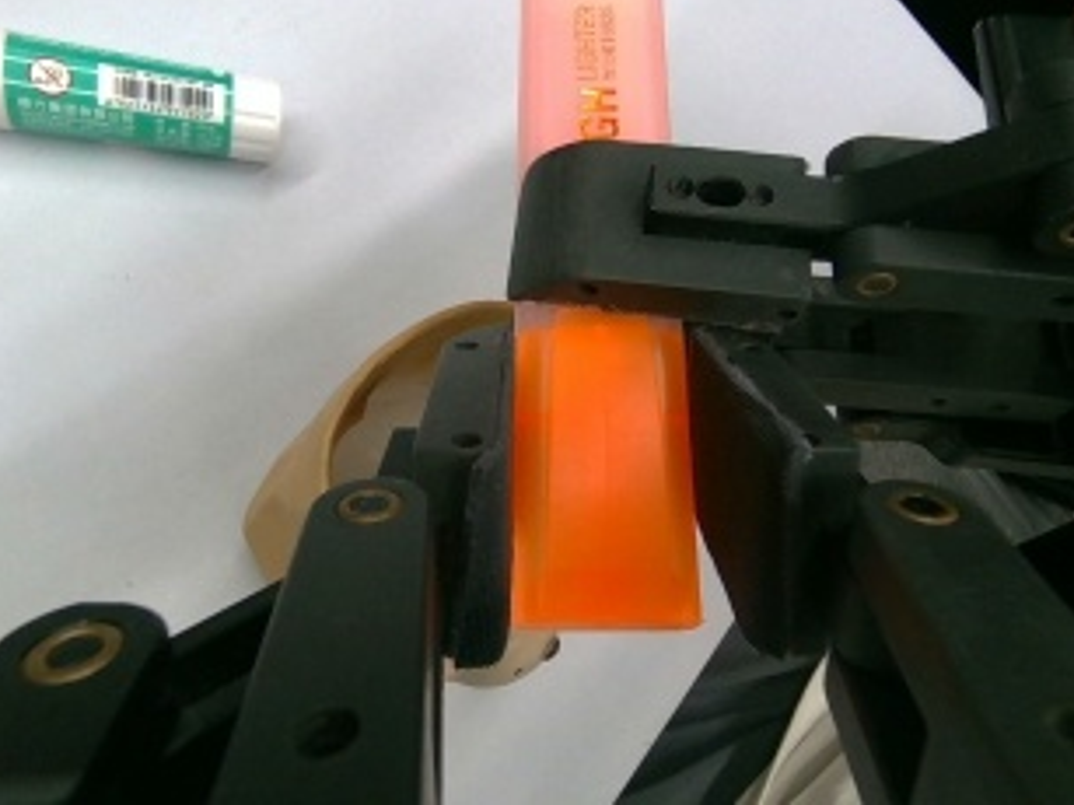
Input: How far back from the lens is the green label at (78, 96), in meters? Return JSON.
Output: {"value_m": 0.204}
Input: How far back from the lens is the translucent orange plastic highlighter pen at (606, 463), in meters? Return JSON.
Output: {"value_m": 0.093}
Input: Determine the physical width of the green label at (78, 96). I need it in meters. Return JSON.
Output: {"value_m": 0.023}
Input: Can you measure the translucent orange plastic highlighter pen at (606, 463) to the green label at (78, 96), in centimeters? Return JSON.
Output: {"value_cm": 19.6}
